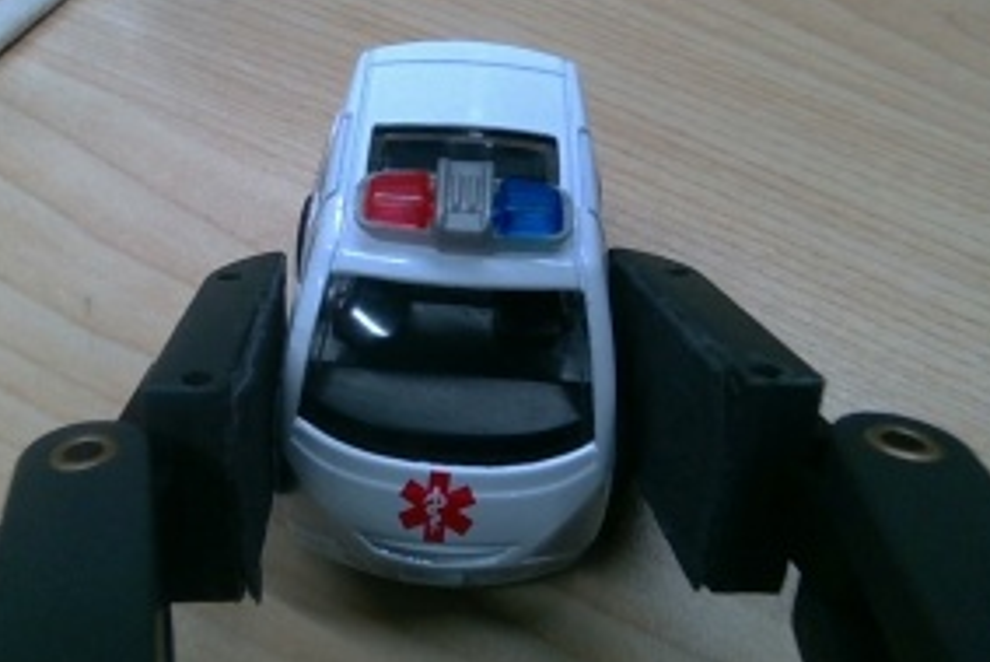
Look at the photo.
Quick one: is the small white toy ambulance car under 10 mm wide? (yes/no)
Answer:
No
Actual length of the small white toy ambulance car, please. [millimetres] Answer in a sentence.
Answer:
The span of the small white toy ambulance car along its longest direction is 60 mm.
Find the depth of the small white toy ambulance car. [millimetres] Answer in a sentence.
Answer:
From the lens, the small white toy ambulance car is about 78 mm away.
